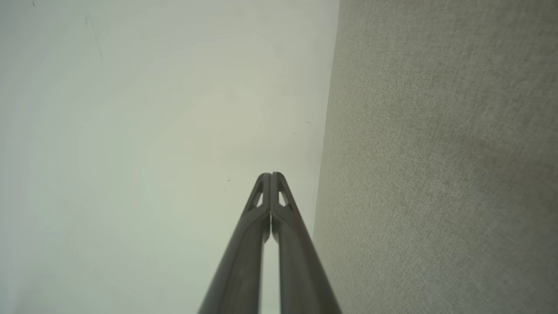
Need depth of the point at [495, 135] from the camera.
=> 11.4 centimetres
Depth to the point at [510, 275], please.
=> 10.7 centimetres
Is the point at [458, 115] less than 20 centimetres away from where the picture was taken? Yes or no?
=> yes
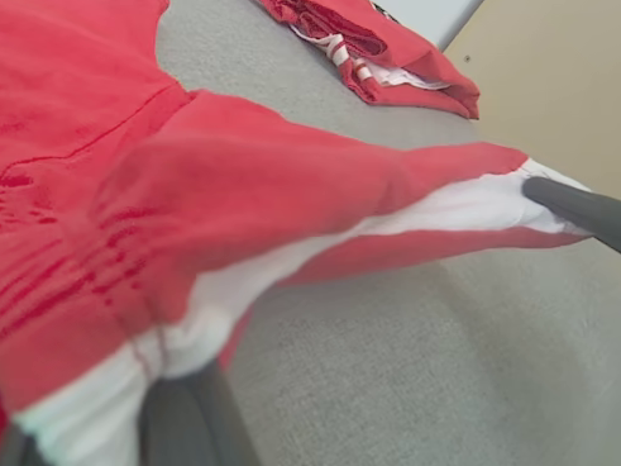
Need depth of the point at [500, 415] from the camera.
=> 32.3 centimetres
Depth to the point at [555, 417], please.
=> 35.4 centimetres
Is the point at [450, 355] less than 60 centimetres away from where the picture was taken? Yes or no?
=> yes
